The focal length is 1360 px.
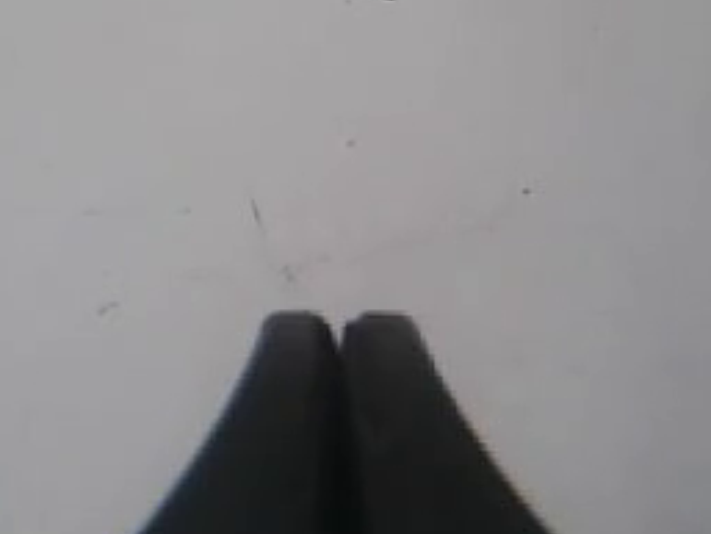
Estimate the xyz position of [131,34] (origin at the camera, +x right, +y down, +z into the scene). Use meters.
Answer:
(-0.052, -0.054, 0.313)

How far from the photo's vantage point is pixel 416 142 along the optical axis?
290 mm

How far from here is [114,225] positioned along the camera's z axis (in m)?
0.281

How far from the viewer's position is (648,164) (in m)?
0.283

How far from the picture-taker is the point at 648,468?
24.5cm

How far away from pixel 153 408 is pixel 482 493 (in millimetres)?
173

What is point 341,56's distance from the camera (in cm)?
30.5

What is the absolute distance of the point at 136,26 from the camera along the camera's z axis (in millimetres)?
315

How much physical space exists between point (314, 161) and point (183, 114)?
0.033m

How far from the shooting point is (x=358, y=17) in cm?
31.2

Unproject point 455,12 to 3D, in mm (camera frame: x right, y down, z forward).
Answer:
(23, -59, 312)

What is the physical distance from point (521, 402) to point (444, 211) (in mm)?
45

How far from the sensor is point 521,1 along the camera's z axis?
1.028 feet

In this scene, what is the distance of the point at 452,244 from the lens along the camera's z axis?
0.898ft

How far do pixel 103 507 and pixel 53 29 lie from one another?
0.122 m

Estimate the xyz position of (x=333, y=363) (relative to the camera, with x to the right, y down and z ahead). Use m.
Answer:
(-0.002, 0.007, 0.107)

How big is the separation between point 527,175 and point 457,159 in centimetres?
1.5

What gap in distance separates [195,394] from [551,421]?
6.5cm
